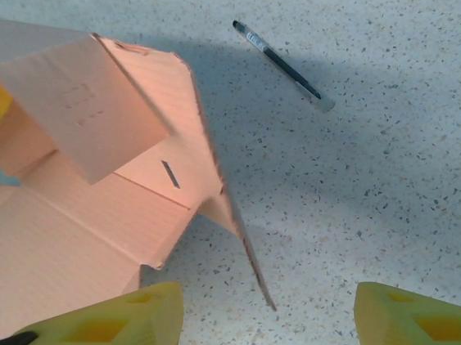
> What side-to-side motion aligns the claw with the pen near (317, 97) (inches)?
Right 1.7in
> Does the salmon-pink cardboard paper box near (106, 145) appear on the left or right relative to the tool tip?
Left
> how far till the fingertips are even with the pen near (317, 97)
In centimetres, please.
20.8cm
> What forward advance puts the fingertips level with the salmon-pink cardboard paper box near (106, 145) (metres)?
0.034m
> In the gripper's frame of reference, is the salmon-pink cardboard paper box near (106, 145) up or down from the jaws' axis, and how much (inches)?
Up 1.4in
